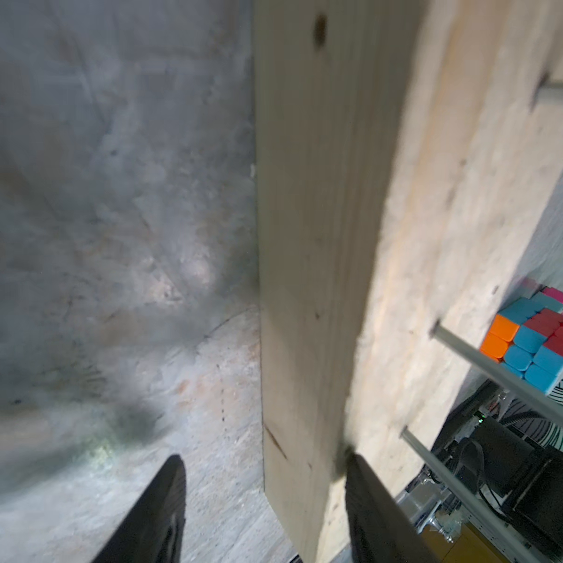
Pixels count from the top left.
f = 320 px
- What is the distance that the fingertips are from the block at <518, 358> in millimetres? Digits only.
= 273
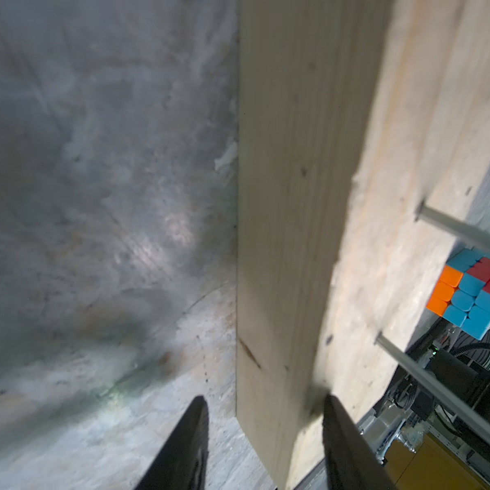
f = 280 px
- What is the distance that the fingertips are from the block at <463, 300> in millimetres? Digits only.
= 265
